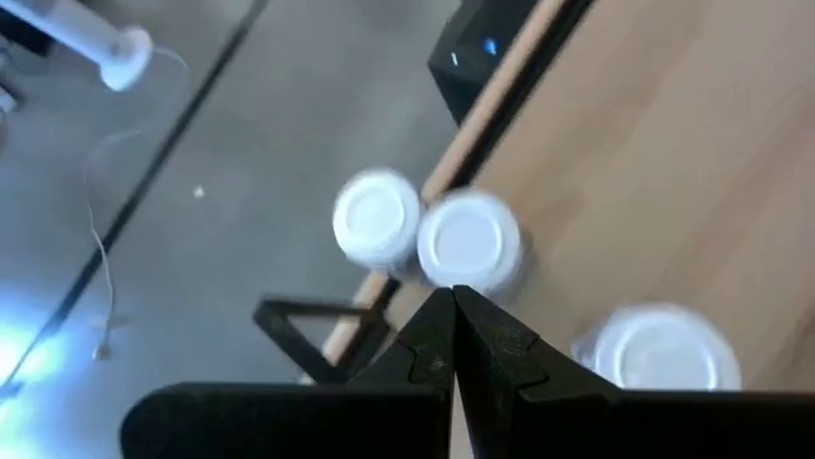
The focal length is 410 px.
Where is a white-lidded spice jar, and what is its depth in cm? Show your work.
Position in the image: (377, 205)
Edge pixels: (373, 270), (381, 168)
Apparent size = √((381 − 373)² + (270 − 168)²) = 102 px
Physical size ≈ 4.8 cm
Distance = focal length × physical size ÷ apparent size = 410 × 4.8 ÷ 102 = 19.3 cm
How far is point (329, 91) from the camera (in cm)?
142.2
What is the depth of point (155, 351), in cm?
140.4
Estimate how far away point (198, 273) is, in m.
1.42
